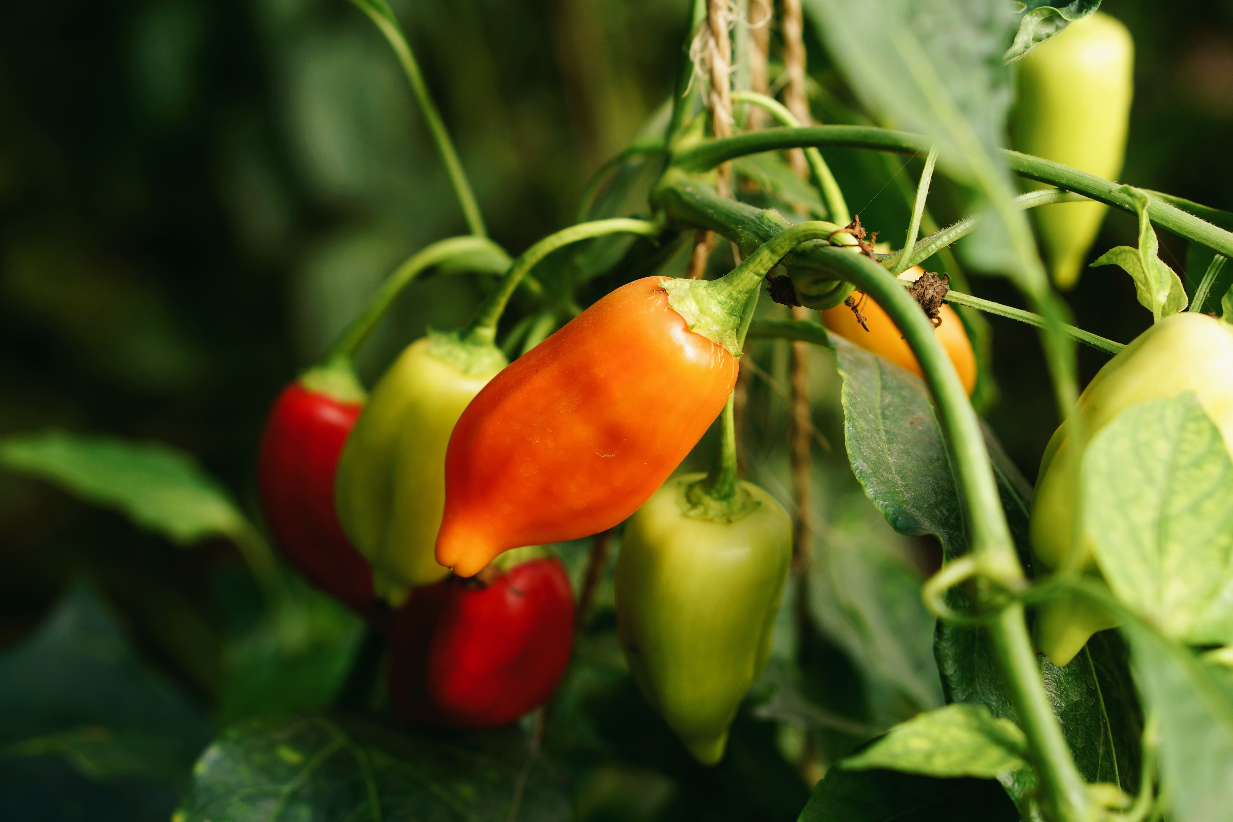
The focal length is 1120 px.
Input: How long is the green stem at <530, 259>? Answer in a sentence.
Output: Measured end to end, the green stem at <530, 259> is approximately 6.1 centimeters.
Input: narrower than 2 centimeters, the green pepper at <700, 605>? True or false?
Output: false
Input: How long is the green pepper at <700, 605> from one end to the other? Answer in a sentence.
Output: The longest side of the green pepper at <700, 605> is approximately 7.6 centimeters.
Input: I'm about to grab the orange pepper at <580, 428>. How wide is it? Answer in a sentence.
Output: The estimated width of the orange pepper at <580, 428> is 4.5 centimeters.
